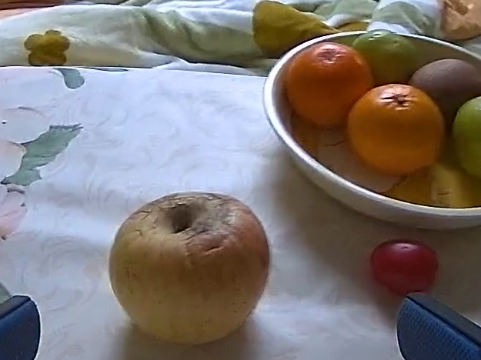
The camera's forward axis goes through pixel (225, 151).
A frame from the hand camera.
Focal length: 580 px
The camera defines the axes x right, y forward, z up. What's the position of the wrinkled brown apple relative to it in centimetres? [-1.1, 22.5, -3.5]
